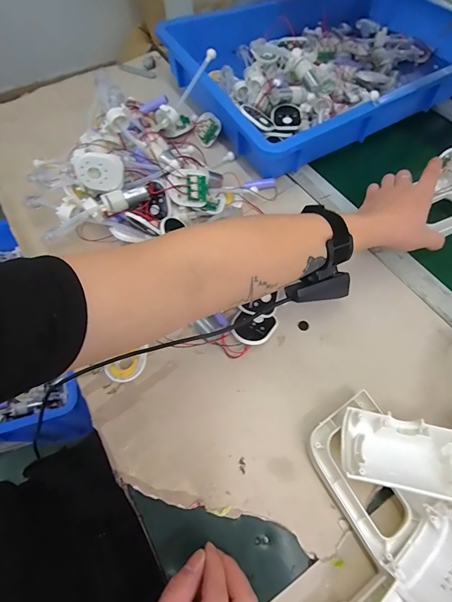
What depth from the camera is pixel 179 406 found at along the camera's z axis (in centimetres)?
38.9

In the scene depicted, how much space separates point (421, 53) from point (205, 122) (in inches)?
20.33

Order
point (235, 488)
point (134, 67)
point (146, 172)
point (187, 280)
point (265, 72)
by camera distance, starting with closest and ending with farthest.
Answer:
point (187, 280) < point (235, 488) < point (146, 172) < point (265, 72) < point (134, 67)

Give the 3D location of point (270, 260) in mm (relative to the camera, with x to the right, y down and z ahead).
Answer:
(38, -35, 291)

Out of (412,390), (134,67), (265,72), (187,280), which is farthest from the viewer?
(134,67)

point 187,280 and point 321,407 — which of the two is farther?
point 321,407

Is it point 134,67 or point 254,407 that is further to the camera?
point 134,67

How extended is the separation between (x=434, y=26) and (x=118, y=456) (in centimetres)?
102.4

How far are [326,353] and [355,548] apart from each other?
18.8 centimetres

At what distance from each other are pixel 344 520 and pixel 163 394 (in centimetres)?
22.3

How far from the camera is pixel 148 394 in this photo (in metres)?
0.395

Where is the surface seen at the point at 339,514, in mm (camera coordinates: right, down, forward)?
(109, 205, 327)

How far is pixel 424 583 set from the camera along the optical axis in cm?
27.3

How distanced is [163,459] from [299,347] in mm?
195

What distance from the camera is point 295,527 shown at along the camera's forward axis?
0.320 metres

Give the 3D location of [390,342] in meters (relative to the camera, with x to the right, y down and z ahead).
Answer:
(0.199, 0.050, 0.404)

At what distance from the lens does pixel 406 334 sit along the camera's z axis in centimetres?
40.7

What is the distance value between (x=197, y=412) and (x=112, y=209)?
11.04 inches

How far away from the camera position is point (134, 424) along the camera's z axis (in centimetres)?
37.8

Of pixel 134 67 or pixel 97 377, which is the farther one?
pixel 134 67

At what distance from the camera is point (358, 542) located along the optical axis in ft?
1.034

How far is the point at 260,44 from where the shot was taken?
1.993ft

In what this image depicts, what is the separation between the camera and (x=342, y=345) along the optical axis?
1.341 feet
